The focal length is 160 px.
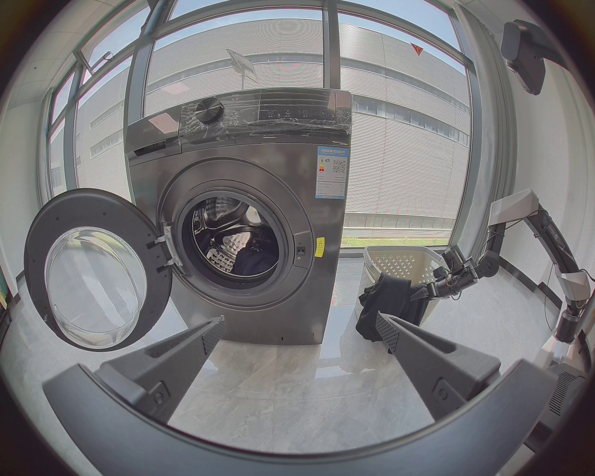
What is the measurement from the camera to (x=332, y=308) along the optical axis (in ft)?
2.60

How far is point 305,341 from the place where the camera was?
0.58 m

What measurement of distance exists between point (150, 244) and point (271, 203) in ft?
1.15

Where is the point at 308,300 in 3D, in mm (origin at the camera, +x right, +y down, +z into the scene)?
(35, 190, 472)

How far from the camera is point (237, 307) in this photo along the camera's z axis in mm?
494

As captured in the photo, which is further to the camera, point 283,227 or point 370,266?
point 370,266

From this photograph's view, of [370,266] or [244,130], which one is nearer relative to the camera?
[244,130]

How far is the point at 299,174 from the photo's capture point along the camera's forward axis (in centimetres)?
32.4

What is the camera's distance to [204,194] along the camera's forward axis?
0.34m

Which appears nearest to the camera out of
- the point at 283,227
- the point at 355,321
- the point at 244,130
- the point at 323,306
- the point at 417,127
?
the point at 244,130

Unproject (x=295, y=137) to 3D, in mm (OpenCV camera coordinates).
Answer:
(-3, -200, 290)

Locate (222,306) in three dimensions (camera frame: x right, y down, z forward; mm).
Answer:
(-254, 232, 491)

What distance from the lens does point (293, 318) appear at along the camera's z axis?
510 mm

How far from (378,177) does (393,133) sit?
1.186ft

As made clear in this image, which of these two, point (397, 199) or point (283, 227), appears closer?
point (283, 227)

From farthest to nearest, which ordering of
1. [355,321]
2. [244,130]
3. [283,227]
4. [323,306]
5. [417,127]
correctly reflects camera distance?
1. [417,127]
2. [355,321]
3. [323,306]
4. [283,227]
5. [244,130]

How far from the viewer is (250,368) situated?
500 millimetres

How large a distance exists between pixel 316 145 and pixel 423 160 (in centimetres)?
130.3

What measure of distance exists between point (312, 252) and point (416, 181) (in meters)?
1.27

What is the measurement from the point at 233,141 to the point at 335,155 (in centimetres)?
21.2

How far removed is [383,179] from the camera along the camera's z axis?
1.09m

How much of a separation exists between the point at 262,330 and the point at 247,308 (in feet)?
0.41

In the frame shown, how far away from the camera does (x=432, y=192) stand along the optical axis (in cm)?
113.4
